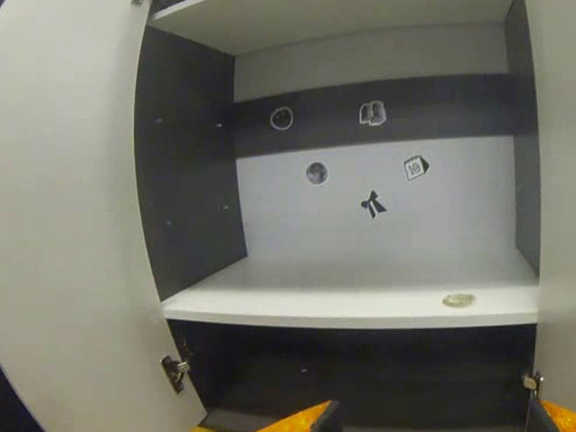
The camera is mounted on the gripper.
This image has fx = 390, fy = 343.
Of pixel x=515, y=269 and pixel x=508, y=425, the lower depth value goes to pixel x=508, y=425.
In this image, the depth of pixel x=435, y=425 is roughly 14.3 in.
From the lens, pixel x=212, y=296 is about 19.5 in away.
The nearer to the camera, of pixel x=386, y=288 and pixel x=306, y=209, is pixel x=386, y=288.
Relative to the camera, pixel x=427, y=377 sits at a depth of 18.8 in.
